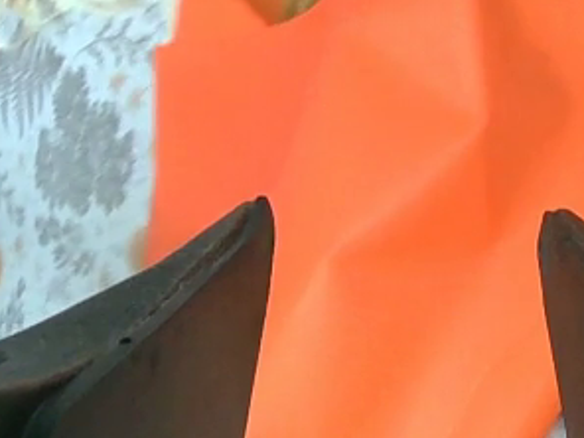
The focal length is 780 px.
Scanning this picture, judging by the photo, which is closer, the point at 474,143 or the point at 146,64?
the point at 474,143

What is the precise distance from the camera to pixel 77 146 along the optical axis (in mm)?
571

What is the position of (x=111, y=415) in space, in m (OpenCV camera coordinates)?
(-0.016, 0.018, 0.078)

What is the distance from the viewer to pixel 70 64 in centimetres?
59.1

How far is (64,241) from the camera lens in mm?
579

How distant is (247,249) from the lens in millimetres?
131

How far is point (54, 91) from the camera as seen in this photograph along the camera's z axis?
2.003 feet

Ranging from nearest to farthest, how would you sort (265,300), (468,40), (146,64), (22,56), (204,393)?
(204,393) < (265,300) < (468,40) < (146,64) < (22,56)

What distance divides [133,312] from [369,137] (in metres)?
0.165

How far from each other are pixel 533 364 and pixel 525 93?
9.3 cm

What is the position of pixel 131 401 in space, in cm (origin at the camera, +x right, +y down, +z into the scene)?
(-1.5, 1.8, 8.3)

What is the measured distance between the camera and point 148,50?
1.640 ft

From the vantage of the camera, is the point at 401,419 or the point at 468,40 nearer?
the point at 468,40

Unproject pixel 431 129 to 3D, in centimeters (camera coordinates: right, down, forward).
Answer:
(4.3, -2.8, 23.7)

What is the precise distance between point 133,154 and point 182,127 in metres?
0.133

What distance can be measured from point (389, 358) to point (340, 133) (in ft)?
0.266

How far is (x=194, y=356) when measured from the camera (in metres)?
0.103

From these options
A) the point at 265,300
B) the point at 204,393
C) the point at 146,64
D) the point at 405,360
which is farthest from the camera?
the point at 146,64

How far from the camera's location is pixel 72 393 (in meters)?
0.069

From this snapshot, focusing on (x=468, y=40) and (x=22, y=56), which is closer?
(x=468, y=40)

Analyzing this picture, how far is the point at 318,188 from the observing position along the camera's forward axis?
0.874 feet
